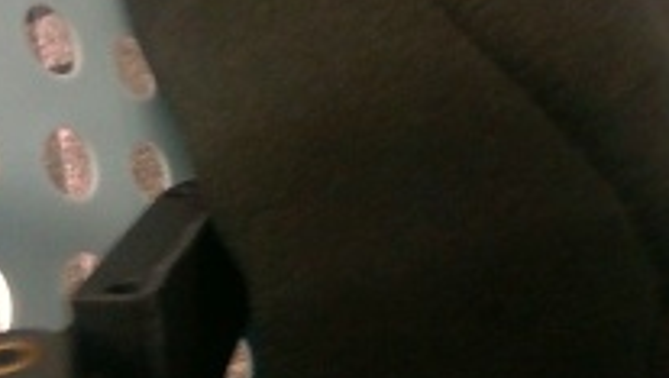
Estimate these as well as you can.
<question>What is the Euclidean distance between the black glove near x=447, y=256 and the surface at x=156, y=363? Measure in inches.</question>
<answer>1.3 in.</answer>
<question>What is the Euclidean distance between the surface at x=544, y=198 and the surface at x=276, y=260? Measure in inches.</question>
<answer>1.2 in.</answer>
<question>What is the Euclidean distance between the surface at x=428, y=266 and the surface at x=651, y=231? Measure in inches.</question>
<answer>1.0 in.</answer>
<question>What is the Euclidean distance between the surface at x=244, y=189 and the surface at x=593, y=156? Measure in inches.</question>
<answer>1.5 in.</answer>
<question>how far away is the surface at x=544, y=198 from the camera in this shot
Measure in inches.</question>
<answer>2.8 in.</answer>
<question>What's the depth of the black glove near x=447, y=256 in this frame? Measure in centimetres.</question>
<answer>7.3 cm.</answer>
